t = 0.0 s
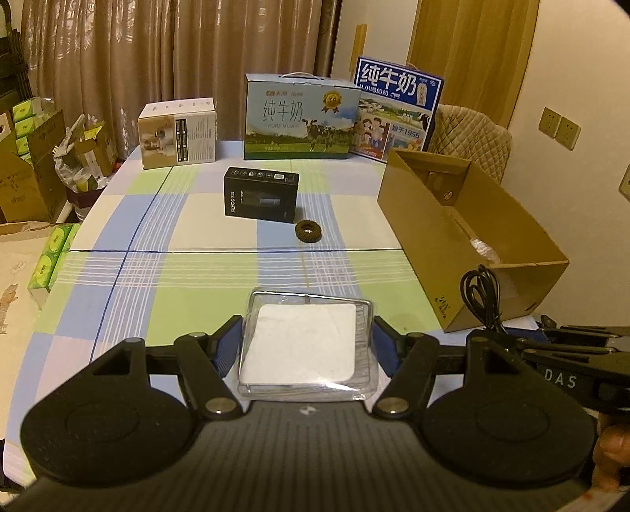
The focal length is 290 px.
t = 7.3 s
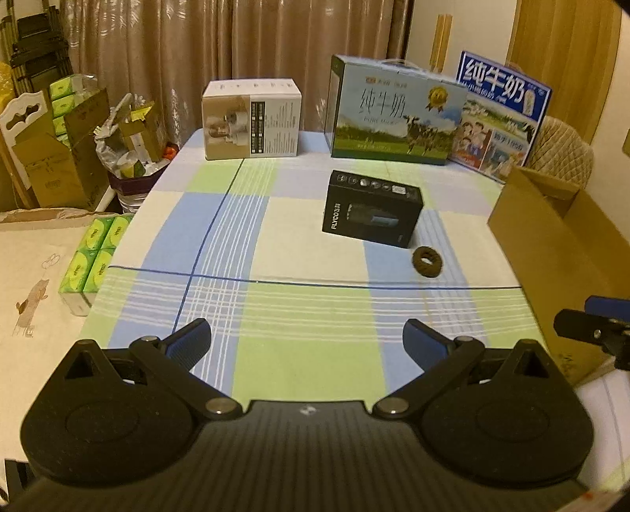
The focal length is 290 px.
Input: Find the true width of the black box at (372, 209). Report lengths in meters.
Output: 0.089
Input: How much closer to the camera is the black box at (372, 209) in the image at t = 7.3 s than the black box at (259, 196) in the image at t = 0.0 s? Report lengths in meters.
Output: 0.117
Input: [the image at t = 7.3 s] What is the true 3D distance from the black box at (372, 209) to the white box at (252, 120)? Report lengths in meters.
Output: 0.293
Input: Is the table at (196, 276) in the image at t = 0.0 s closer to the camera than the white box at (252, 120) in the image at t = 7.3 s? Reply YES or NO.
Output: YES.
